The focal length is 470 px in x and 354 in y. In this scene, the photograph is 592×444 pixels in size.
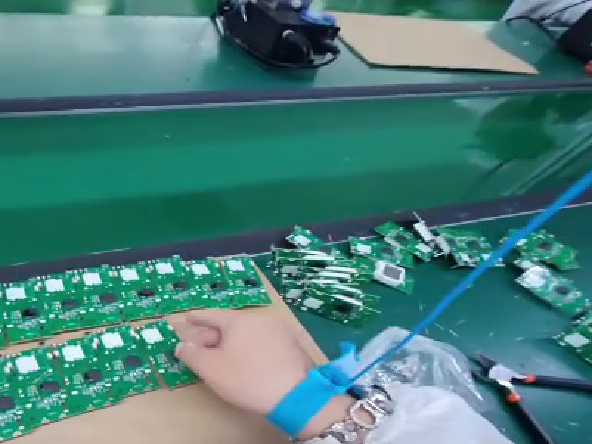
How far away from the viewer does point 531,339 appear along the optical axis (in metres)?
0.509

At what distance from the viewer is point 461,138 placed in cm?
182.3

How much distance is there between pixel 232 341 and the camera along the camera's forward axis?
0.270 metres

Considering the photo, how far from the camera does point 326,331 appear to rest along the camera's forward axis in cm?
43.8

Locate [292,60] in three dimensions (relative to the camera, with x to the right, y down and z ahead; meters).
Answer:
(-0.021, -0.321, 0.855)

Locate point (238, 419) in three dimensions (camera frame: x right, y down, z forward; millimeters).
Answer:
(-34, 175, 289)

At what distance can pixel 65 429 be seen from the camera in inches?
9.38

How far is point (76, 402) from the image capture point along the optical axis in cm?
25.6

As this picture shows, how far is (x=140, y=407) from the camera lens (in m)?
0.269

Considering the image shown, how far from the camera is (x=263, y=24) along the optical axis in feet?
2.859

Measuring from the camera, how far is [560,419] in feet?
1.454
